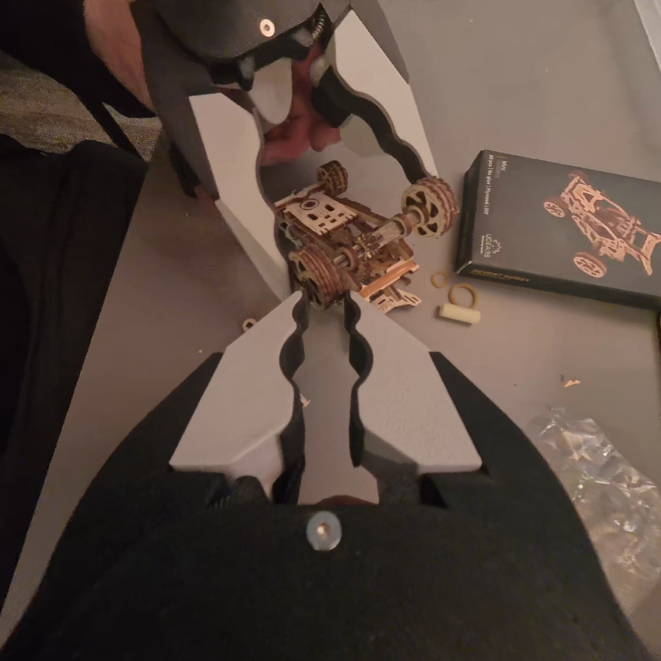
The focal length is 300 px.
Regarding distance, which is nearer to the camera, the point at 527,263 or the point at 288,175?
the point at 527,263

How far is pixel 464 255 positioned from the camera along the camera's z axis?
0.209 metres

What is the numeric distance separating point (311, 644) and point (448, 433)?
1.80 inches

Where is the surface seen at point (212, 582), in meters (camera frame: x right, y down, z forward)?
(-0.017, 0.036, 0.045)

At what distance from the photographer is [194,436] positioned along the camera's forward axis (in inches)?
2.71

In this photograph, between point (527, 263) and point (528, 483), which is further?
point (527, 263)

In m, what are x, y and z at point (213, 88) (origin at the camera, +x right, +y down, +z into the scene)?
(-0.050, -0.103, 0.124)

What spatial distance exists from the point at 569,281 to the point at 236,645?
241 mm

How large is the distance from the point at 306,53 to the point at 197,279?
0.147 metres

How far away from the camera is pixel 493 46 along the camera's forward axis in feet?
0.886

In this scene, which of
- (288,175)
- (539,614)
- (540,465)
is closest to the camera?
(539,614)

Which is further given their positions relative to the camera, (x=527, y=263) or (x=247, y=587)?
(x=527, y=263)

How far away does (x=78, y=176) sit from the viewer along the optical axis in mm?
248

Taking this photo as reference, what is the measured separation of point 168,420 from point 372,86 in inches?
6.58

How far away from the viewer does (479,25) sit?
27.5 cm

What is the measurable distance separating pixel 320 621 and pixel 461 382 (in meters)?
0.062

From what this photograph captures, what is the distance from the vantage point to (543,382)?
207mm

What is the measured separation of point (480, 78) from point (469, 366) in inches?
10.09

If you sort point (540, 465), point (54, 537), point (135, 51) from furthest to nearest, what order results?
point (54, 537)
point (135, 51)
point (540, 465)

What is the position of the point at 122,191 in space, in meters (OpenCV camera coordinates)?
(-0.178, -0.120, 0.251)

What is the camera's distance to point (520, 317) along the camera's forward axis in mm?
217

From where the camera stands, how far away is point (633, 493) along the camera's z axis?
17.5 centimetres

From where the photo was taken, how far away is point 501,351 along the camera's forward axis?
21.1 centimetres
